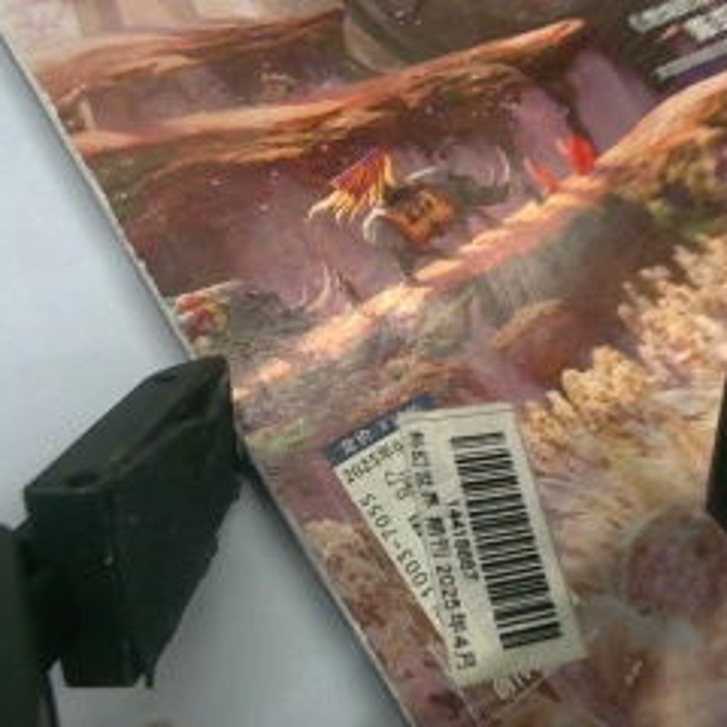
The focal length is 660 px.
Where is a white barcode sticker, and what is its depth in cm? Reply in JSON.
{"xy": [507, 619], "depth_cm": 9.2}
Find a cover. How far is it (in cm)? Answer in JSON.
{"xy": [537, 204], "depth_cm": 13.3}
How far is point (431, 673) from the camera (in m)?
0.087
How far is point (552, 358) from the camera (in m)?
0.115
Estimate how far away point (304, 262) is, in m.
0.117
